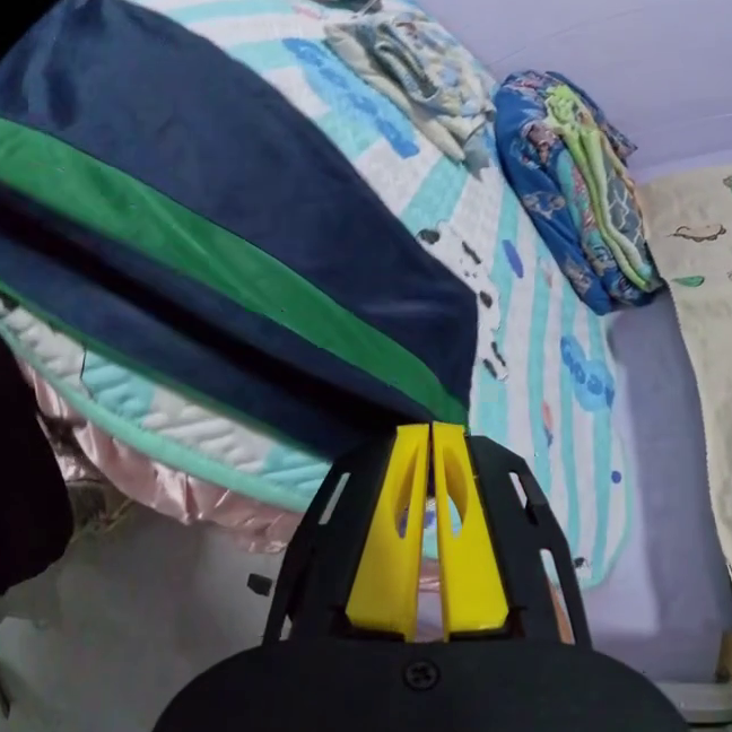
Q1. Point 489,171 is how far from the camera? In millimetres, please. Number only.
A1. 652

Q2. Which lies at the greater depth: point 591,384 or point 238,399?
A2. point 591,384

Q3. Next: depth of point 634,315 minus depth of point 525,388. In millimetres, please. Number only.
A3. 337

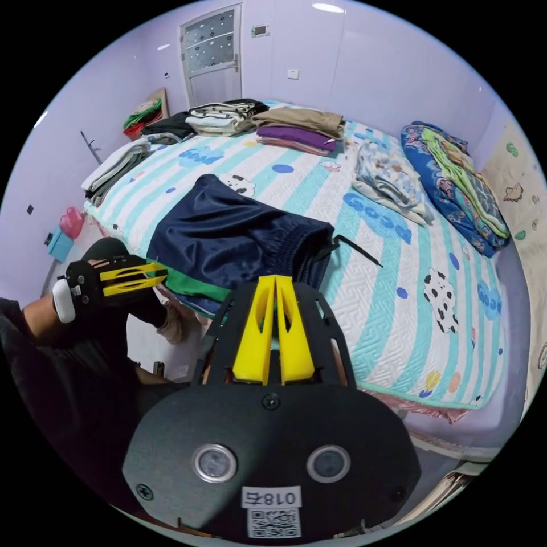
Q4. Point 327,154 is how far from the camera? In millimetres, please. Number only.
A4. 583

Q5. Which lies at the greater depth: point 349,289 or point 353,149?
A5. point 353,149

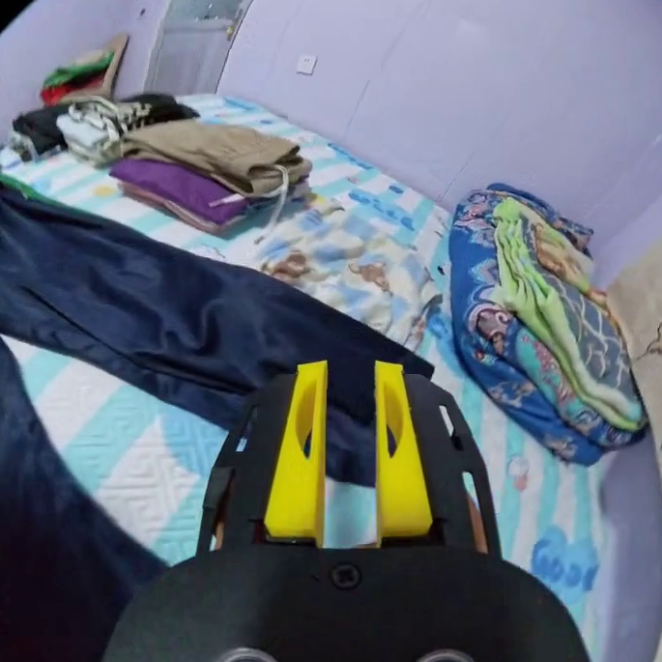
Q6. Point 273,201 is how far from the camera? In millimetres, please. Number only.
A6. 636

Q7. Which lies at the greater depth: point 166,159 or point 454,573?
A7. point 166,159

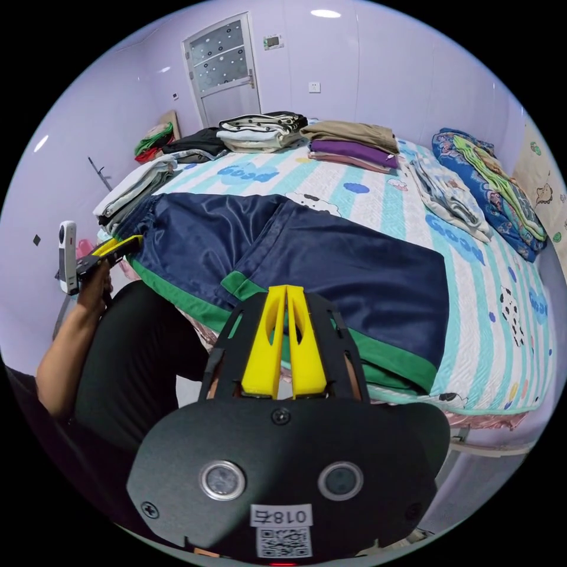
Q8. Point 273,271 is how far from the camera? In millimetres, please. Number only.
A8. 289

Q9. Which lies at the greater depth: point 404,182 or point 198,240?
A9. point 404,182

